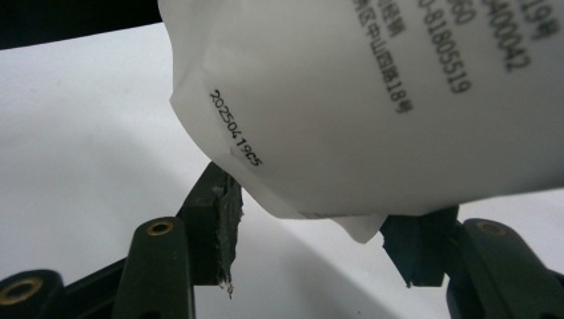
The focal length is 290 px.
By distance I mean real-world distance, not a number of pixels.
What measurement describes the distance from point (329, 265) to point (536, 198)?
0.144 metres

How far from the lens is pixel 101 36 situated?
336 millimetres

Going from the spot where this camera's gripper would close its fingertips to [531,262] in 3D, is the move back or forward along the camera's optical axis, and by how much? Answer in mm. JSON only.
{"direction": "back", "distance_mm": 54}

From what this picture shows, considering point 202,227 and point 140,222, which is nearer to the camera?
point 202,227

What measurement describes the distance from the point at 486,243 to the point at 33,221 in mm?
194

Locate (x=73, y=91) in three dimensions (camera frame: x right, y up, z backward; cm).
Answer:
(-17.7, 5.8, -24.4)

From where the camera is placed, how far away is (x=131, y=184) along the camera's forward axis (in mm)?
171

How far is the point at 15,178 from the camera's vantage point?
0.169 metres

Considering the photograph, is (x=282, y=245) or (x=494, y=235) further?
(x=282, y=245)

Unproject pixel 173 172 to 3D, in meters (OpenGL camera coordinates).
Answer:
(-0.067, -0.008, -0.180)

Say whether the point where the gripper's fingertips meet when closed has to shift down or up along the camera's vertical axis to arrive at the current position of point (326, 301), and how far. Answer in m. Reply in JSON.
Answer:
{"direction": "down", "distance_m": 0.056}

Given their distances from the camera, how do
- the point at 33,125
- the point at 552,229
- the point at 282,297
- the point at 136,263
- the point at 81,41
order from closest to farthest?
the point at 136,263, the point at 282,297, the point at 552,229, the point at 33,125, the point at 81,41

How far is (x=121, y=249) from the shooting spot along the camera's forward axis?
14.0cm

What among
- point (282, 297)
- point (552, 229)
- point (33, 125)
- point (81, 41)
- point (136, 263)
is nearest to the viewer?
point (136, 263)

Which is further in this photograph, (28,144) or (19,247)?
(28,144)

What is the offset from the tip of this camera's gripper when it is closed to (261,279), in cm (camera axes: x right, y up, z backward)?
(-1.8, -4.9, -2.0)

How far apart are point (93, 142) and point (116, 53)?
0.152 meters

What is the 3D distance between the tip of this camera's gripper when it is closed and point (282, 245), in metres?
0.050

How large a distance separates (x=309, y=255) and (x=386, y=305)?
1.56 inches

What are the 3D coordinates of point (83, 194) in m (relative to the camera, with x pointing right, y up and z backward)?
(-0.113, -0.020, -0.163)

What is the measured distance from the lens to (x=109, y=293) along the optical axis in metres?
0.063

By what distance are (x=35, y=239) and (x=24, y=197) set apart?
34 millimetres

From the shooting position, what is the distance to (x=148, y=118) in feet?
0.720

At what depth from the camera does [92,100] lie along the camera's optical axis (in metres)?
0.235

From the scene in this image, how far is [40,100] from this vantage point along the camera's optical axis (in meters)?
0.231

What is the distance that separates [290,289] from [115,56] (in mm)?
295

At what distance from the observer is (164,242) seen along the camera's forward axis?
64 mm
